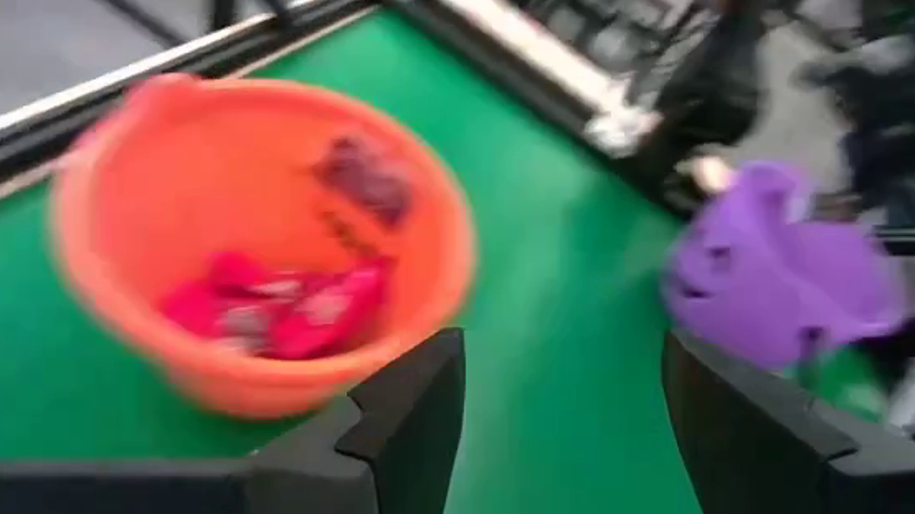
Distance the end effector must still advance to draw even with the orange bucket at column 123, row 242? Around 125 mm.
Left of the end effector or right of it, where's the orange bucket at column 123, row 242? Left.
